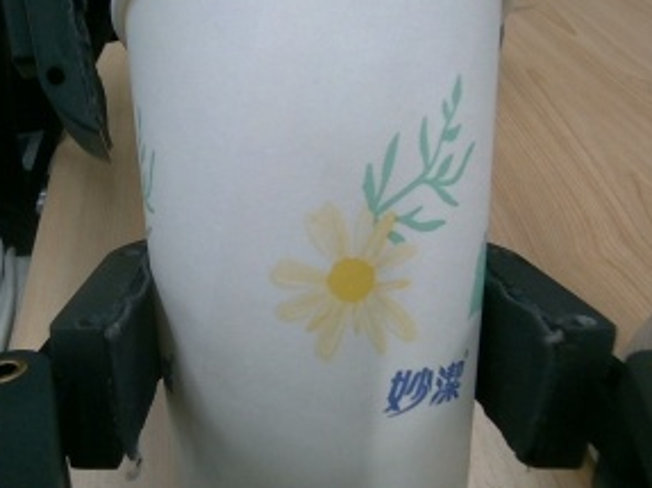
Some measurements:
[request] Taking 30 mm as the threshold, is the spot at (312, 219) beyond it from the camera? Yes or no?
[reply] yes
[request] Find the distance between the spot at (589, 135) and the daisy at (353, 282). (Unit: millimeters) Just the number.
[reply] 311
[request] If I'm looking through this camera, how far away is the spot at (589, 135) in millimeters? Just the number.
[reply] 328
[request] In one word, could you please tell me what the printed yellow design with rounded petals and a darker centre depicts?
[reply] Flower
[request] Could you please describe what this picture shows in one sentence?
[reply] A white paper cup printed with a yellow flower, green leaves and blue characters is held between the dark jaws of a gripper, above a light wood-grain surface.
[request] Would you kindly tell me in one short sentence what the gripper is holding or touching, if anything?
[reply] The gripper is holding a white paper cup between its jaws.
